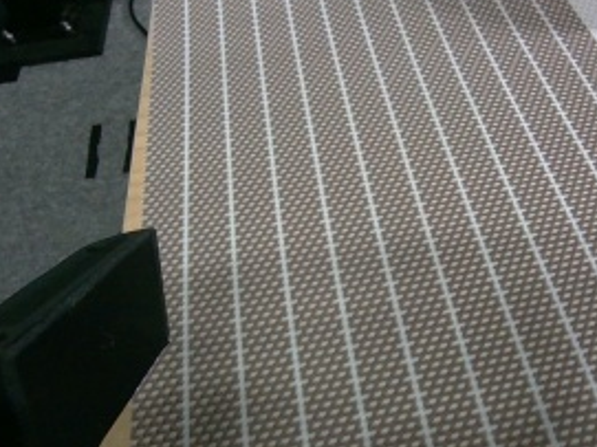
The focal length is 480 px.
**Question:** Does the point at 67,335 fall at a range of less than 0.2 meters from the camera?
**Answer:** Yes.

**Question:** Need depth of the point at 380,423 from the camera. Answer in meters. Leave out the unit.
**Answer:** 0.101

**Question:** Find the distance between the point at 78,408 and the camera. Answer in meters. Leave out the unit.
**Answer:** 0.067

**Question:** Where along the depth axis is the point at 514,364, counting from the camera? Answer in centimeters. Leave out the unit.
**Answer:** 10.2

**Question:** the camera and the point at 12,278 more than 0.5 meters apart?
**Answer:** Yes.

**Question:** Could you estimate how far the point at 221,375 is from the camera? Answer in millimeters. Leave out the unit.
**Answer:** 112

